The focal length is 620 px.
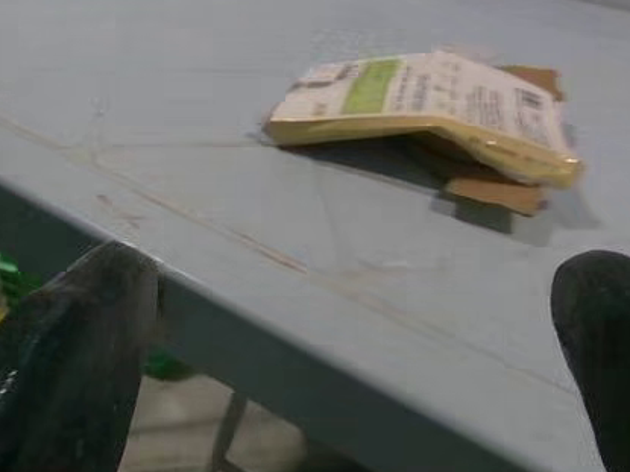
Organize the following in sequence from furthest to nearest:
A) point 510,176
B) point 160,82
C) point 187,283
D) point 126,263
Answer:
1. point 160,82
2. point 510,176
3. point 187,283
4. point 126,263

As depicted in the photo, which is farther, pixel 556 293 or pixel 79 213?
pixel 79 213

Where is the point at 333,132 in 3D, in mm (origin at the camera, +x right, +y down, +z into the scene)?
(9, -52, 312)

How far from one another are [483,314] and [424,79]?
17.1cm

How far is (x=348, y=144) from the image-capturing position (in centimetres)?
33.4

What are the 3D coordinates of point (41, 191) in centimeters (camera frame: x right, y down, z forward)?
(-11.6, -1.9, 26.0)

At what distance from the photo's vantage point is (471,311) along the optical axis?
0.221 m

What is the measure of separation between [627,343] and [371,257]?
16.6cm

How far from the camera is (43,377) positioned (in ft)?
0.210

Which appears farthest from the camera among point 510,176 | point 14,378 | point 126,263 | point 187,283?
point 510,176

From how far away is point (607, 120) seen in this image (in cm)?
41.3

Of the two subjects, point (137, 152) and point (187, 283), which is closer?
point (187, 283)

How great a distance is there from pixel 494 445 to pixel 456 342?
0.132 feet

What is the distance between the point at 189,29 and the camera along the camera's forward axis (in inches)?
19.26

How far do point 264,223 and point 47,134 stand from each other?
131mm

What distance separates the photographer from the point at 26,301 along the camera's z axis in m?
0.075

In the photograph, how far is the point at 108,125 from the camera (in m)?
0.322

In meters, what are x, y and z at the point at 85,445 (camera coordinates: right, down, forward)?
(-0.027, 0.025, 0.072)

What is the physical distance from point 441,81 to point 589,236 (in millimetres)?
121

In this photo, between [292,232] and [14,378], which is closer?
[14,378]

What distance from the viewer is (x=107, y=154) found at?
29.5cm

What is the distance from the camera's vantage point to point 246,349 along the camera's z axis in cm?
21.8

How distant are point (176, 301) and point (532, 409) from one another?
0.418 ft
